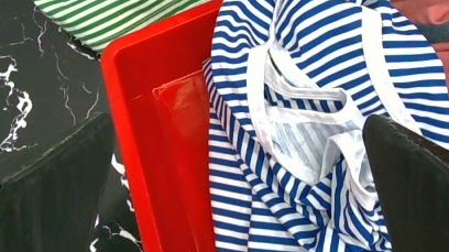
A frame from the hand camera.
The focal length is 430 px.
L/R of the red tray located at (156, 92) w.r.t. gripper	left
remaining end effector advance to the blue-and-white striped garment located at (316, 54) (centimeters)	11.8
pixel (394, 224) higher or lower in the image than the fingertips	lower
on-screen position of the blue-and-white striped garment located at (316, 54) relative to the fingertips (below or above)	above
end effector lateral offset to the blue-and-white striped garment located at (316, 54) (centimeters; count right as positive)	4.8
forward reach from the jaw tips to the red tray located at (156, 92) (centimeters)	17.6
